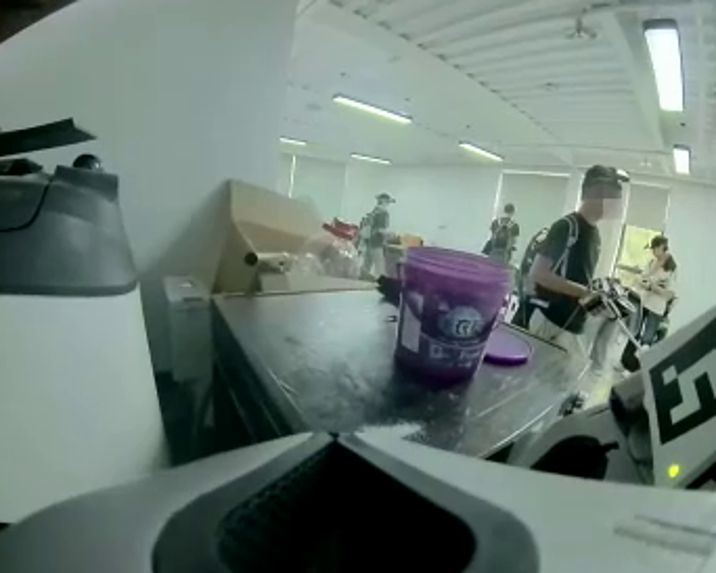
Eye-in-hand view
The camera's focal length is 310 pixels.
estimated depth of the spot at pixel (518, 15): 66.5 inches.
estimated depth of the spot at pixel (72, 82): 32.1 inches.
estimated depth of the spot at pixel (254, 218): 54.0 inches.
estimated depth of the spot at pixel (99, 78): 34.5 inches.
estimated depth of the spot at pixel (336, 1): 72.1 inches.
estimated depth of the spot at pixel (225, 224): 56.6 inches.
